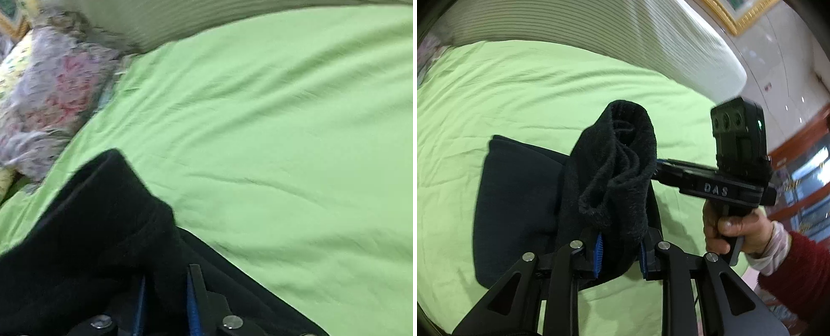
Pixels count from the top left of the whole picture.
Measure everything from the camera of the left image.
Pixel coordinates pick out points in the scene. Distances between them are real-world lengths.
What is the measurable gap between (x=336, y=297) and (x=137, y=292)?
119 mm

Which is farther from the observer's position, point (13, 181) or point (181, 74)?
point (13, 181)

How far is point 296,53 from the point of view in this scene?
0.835ft

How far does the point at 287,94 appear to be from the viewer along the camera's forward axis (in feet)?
0.801

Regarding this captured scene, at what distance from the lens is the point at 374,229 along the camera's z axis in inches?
5.52

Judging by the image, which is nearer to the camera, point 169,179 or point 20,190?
point 169,179

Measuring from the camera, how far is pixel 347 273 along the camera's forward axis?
0.136 metres

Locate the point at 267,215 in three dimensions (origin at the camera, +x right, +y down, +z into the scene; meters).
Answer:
(0.048, 0.035, 0.195)

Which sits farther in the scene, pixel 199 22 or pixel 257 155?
pixel 199 22

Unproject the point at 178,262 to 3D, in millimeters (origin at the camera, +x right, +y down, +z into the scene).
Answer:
(-13, 45, 117)

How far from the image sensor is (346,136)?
7.46 inches

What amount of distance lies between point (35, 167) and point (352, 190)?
572mm

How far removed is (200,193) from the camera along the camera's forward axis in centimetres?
24.6

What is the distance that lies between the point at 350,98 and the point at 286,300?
0.569 feet

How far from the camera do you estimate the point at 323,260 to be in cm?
15.0

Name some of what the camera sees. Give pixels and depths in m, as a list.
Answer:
- pants (80,247): 0.100 m

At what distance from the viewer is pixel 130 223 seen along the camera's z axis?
11.1 centimetres

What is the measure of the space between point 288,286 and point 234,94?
0.690ft
